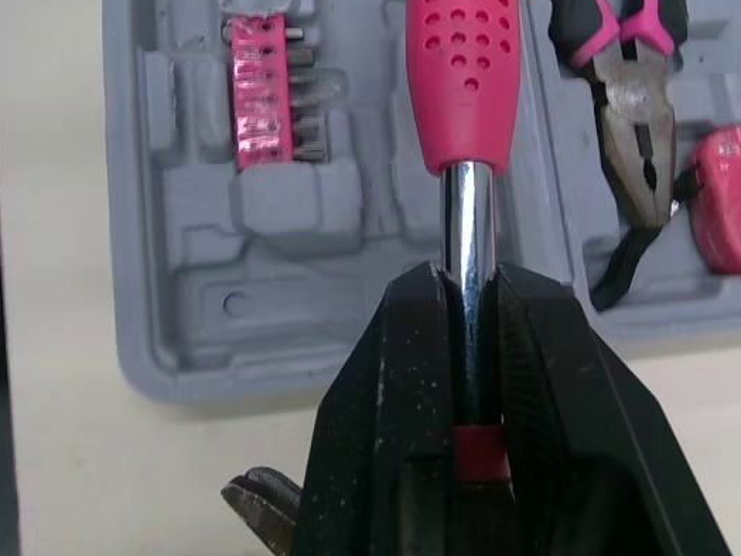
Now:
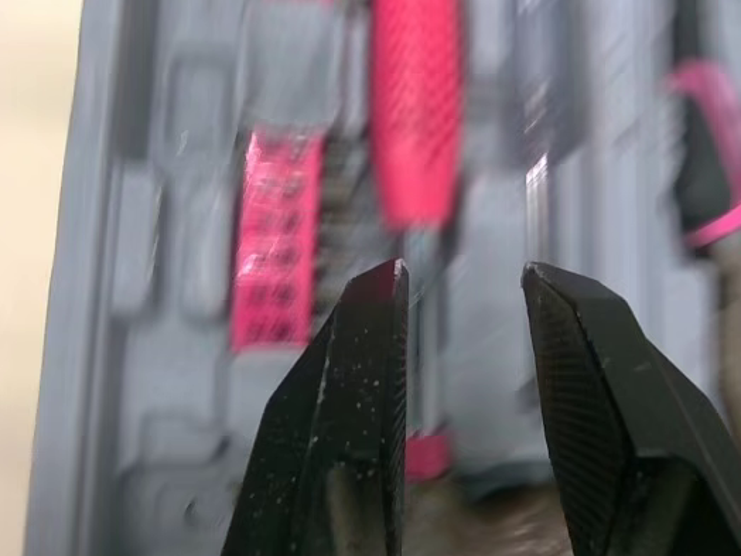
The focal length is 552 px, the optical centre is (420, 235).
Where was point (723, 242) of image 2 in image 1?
[596, 60]
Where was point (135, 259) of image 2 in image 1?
[162, 118]
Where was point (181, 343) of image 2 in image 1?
[203, 174]
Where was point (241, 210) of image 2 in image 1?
[232, 77]
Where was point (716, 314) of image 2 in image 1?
[597, 112]
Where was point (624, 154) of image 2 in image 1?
hidden
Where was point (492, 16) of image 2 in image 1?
out of view
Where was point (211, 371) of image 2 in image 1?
[227, 191]
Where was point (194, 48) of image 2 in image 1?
out of view
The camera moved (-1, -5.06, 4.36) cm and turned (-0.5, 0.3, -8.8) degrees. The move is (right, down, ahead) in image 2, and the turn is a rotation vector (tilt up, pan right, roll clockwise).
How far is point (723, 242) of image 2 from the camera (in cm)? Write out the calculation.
Match in image 1: (596, 60)
Lens distortion: small
Corrected for the turn = (596, 60) rotated by (0.5, -0.3, 8.8) degrees = (618, 84)
Shift in y = 84 - 242 = -158 px
Pixels from centre = 84 - 235 = -151 px
Depth = (focal length * move down - pixels from centre * move ahead) / shift = (552 * (-5.06) - (-151) * 4.36) / (-158) = (-2793.12 - (-658.36)) / (-158) = -2134.76 / (-158) = 13.5 cm
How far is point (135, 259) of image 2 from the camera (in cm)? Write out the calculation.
Match in image 1: (162, 118)
Lens distortion: small
Corrected for the turn = (162, 118) rotated by (0.5, -0.3, 8.8) degrees = (179, 74)
Shift in y = 74 - 259 = -185 px
Pixels from centre = 74 - 235 = -161 px
Depth = (focal length * move down - pixels from centre * move ahead) / shift = (552 * (-5.06) - (-161) * 4.36) / (-185) = (-2793.12 - (-701.96)) / (-185) = -2091.16 / (-185) = 11.3 cm
